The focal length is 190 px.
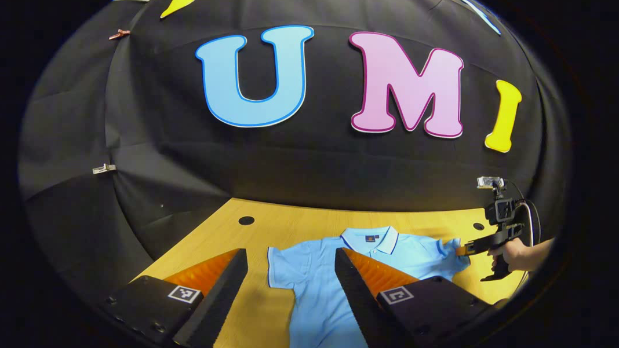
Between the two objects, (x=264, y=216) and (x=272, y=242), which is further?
(x=264, y=216)

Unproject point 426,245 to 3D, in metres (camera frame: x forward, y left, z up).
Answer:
(0.420, -0.343, -0.234)

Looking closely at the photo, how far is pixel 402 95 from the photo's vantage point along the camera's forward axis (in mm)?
373

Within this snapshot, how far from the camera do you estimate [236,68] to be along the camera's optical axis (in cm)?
37.6

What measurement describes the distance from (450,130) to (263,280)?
25.08 inches

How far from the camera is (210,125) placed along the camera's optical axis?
475 mm

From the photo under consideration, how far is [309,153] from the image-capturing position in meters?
0.502

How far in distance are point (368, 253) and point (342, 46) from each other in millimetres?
576

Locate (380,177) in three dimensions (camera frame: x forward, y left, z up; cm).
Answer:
(52.2, -21.1, -1.2)

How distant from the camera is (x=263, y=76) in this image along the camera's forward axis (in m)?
0.388

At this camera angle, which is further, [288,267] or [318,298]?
[288,267]

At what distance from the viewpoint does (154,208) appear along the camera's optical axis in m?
0.515

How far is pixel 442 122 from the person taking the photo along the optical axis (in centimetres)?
38.8

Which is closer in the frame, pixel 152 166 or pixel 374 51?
pixel 374 51

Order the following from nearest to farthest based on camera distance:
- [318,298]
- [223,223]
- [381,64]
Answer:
[318,298] < [381,64] < [223,223]

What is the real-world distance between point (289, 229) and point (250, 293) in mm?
256

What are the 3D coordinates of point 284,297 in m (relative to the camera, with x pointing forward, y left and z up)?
(0.298, 0.043, -0.286)

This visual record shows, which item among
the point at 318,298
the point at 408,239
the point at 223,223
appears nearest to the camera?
the point at 318,298

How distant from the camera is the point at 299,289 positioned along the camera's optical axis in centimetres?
32.0

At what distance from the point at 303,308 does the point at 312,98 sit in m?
0.522

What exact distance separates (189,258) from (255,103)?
491 millimetres

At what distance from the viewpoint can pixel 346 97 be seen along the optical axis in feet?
1.320

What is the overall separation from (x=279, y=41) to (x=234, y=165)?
0.437m
